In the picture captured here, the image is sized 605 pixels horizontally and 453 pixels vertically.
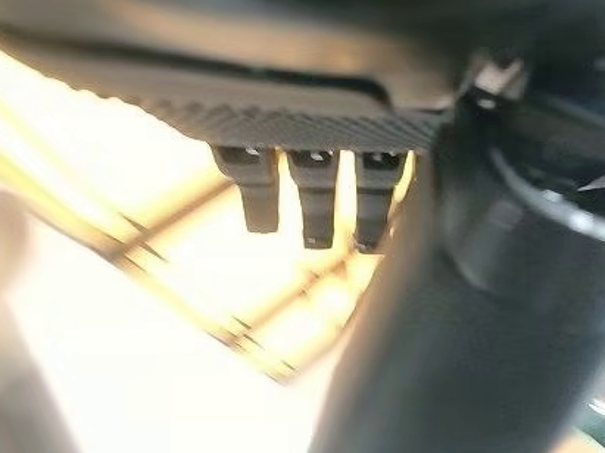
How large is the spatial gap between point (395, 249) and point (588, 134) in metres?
0.030

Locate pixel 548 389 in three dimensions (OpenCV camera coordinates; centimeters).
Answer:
(3.5, 2.4, 5.9)

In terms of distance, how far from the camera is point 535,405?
60mm

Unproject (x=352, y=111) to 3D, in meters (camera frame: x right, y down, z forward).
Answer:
(0.007, -0.016, 0.065)

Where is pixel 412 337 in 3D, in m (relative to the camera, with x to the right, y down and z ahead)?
(0.016, 0.016, 0.063)

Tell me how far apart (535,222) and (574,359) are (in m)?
0.022

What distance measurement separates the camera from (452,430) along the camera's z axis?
65 mm

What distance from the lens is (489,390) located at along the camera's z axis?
0.200ft

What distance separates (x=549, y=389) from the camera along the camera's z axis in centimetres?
5.9

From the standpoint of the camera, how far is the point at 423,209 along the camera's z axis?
0.202 ft

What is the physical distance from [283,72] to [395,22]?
15 millimetres

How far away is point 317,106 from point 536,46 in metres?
0.029

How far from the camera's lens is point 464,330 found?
0.059 meters

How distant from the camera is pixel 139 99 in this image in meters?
0.068

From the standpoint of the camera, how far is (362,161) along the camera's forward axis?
120 millimetres

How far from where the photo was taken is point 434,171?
61 mm
